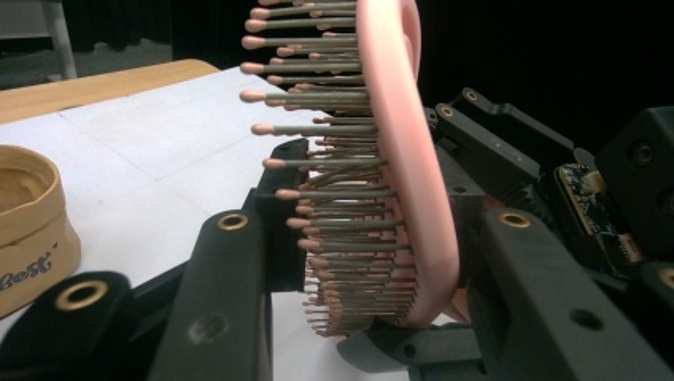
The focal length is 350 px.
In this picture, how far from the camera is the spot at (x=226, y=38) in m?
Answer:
1.351
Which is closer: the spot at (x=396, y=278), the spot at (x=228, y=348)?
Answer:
spot at (x=228, y=348)
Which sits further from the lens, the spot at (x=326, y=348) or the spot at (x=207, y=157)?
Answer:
spot at (x=207, y=157)
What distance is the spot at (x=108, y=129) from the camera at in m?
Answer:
0.368
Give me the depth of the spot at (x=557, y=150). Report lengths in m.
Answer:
0.144
